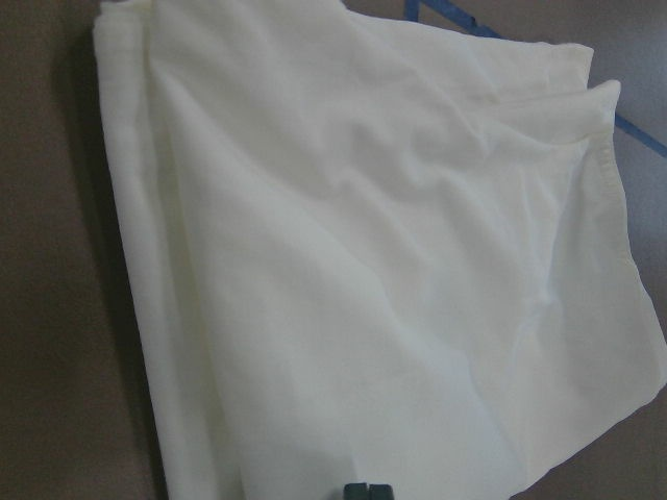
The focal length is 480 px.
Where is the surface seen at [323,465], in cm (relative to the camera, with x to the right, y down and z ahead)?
(-0.3, 7.1, 16.2)

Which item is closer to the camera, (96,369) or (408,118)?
(96,369)

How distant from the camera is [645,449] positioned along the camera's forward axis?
39.7 cm

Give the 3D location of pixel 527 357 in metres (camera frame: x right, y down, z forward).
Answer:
(0.115, 0.062, 0.286)

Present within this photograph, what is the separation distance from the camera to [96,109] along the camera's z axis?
5.94 inches

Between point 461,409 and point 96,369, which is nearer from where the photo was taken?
point 96,369

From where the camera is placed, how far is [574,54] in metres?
0.318

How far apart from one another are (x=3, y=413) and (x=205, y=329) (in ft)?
0.194

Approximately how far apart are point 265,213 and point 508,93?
0.178 metres

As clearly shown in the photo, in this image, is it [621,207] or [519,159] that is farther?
[621,207]

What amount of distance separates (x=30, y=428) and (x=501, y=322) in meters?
0.214

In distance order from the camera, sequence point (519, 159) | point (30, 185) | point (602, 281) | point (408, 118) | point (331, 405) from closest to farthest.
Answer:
point (30, 185)
point (331, 405)
point (408, 118)
point (519, 159)
point (602, 281)

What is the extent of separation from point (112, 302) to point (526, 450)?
23.9 centimetres

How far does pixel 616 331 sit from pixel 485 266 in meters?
0.165

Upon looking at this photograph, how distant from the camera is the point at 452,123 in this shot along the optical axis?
0.728 ft

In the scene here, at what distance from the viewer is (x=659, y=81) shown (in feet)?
1.427

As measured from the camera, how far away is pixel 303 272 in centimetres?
16.5

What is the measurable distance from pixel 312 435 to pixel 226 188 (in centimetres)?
8.6

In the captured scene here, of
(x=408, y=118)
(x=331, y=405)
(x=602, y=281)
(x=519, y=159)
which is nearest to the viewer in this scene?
(x=331, y=405)

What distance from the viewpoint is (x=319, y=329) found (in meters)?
0.169

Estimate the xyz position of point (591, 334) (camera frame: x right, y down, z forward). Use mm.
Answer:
(176, 56, 330)

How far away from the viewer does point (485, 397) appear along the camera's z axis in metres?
0.247

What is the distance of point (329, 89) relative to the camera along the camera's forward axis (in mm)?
183
